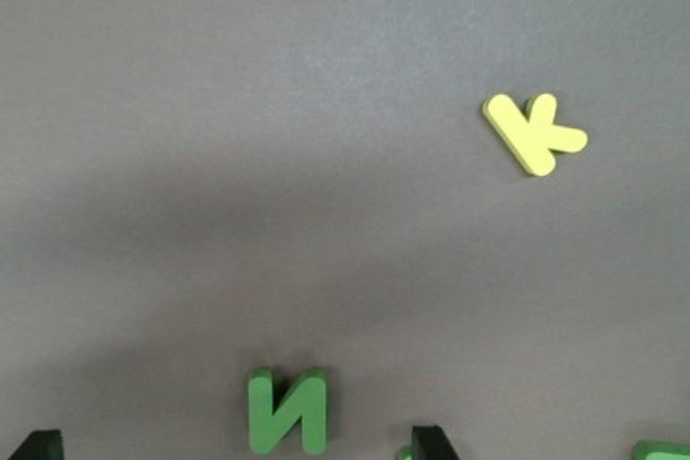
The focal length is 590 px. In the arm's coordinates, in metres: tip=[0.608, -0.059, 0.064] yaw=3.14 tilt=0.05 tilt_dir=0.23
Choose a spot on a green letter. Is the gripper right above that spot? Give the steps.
Green letter: at (303, 404)
Where the gripper would land: (257, 354)
Error right in the image ≈ 0.017 m
Error up in the image ≈ -0.017 m
Image right, in the arm's axes = (cos(yaw), sin(yaw)) = (cos(3.14), sin(3.14)) = (-1.000, 0.002)
Image up, in the arm's axes = (-sin(yaw), cos(yaw)) = (-0.002, -1.000)
Move = error right × image right + error up × image up = 0.017 × (-1.000, 0.002) + (-0.017) × (-0.002, -1.000) = (-0.017, 0.017) m
Target = tip + move = (0.608, -0.059) + (-0.017, 0.017) = (0.591, -0.042) m
Distance to move = √((-0.017)² + 0.017²) = 0.024 m
Lined up (within 0.02 m)? 0.024 ≥ 0.02, so no
